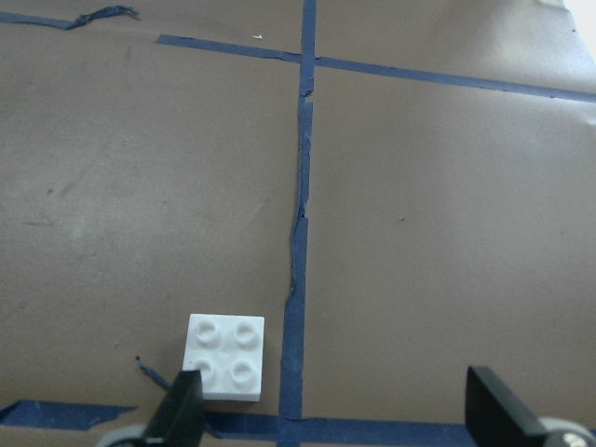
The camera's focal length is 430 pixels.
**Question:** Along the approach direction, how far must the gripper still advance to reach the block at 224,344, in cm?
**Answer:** Around 1.8 centimeters to go.

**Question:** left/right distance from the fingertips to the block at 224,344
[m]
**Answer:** I'd say 0.043 meters left.

